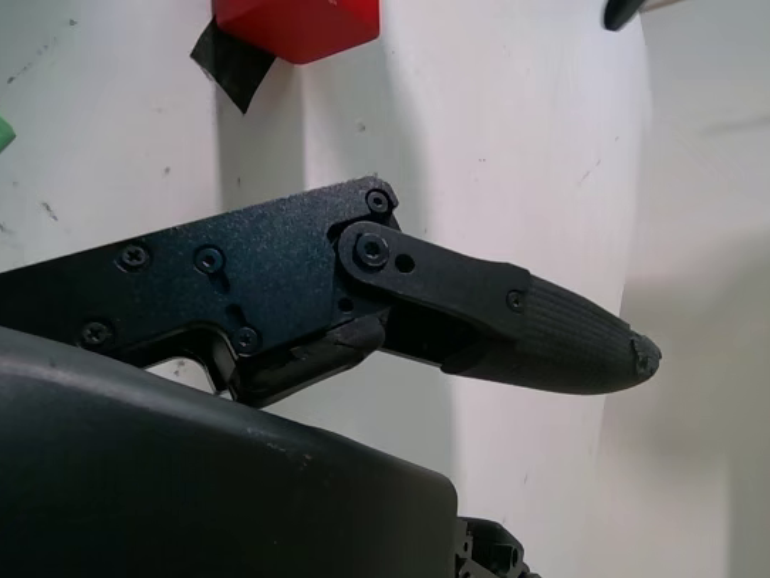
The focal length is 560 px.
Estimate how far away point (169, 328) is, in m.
0.074
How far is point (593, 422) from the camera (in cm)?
65.2
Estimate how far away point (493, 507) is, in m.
0.444
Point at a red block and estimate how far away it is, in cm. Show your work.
Pixel: (303, 31)
Endpoints: (225, 31), (378, 31)
Size in the image = 378 - 225 = 153 px
True size ≈ 6.2 cm
Depth = focal length · true size / size in the image = 560 · 6.2 / 153 = 22.7 cm
